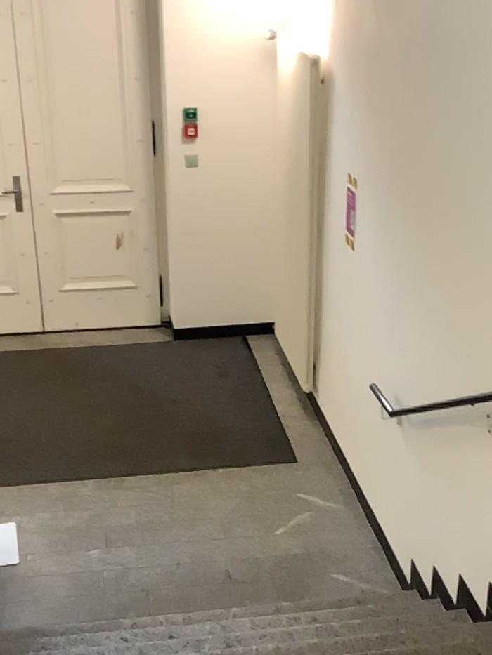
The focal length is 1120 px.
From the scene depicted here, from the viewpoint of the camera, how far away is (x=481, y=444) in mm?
4149

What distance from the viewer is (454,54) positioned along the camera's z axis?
4267mm

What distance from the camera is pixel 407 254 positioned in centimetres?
498

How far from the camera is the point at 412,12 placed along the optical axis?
478 centimetres

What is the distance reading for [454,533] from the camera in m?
4.45

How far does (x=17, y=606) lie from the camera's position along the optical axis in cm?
472

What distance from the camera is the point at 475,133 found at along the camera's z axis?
4.07 metres

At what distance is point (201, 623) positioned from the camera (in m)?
4.33

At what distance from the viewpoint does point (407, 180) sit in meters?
4.96
